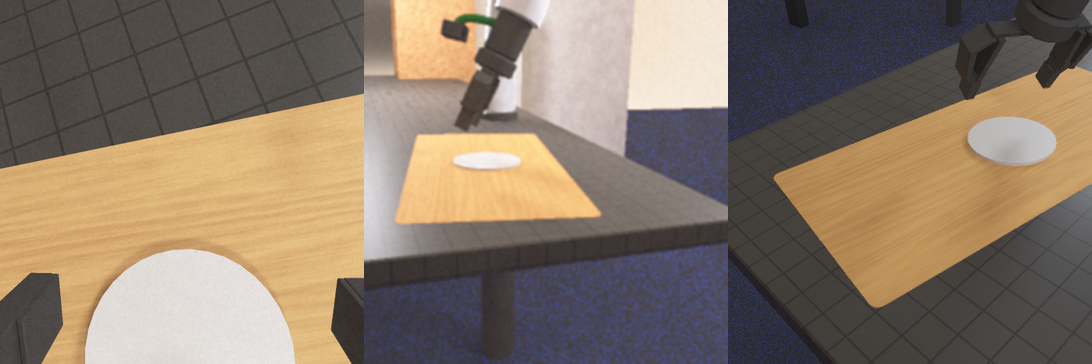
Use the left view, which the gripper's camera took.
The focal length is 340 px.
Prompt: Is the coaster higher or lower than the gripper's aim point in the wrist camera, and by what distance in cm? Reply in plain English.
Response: Measured in the wrist cam image, the coaster's vertical distance from the end effector's aim line is 3.4 centimeters down.

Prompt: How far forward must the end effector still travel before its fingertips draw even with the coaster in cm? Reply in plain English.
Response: Along the gripper's pointing direction, the coaster lies ahead of the fingertips by 4.1 centimeters.

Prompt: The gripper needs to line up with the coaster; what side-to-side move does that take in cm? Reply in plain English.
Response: To be in line with the coaster, the fingertips should slide 0.3 centimeters to the left.

